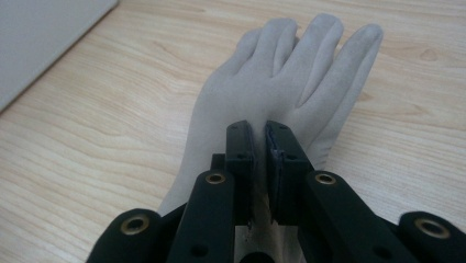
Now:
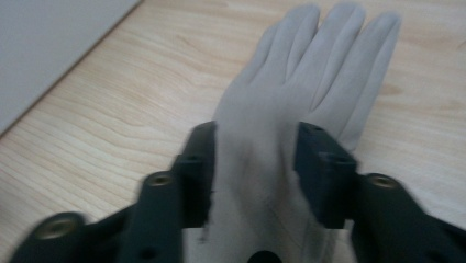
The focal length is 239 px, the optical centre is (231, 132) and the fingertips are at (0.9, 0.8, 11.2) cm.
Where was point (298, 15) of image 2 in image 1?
[279, 24]
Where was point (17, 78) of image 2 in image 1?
out of view
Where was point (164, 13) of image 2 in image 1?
[140, 18]
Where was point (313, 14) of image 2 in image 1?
[292, 26]
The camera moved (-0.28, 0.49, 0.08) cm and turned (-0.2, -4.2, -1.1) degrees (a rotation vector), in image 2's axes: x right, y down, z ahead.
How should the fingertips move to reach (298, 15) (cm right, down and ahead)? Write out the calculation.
Same point in image 1: (279, 24)
Lens distortion: small
Corrected for the turn = (279, 24) rotated by (0.2, 4.2, 1.1) degrees = (300, 22)
Disparity in y = 22 - 15 = 7 px, too small to triangulate
Depth ≈ 17.3 cm
Right of the camera = (x - centre x) * depth / focal length = (298 - 231) * 17.3 / 239 = 4.8 cm
Down from the camera = (y - centre y) * depth / focal length = (15 - 132) * 17.3 / 239 = -8.5 cm
From the fingertips = (right, down, depth) - fingertips = (4.8, -8.5, 17.3) - (0.9, 0.8, 11.2) = (3.9, -9.3, 6.1) cm
Between the fingers? no
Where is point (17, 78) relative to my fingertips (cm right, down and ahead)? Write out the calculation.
Same point in image 1: out of view, so can't triangulate
Depth ≈ 18.4 cm
Right of the camera ≈ -16.7 cm
Down from the camera ≈ -4.2 cm
From the fingertips = (right, down, depth) - fingertips = (-16.7, -4.2, 18.4) - (0.9, 0.8, 11.2) = (-17.6, -5.0, 7.2) cm
Between the fingers? no
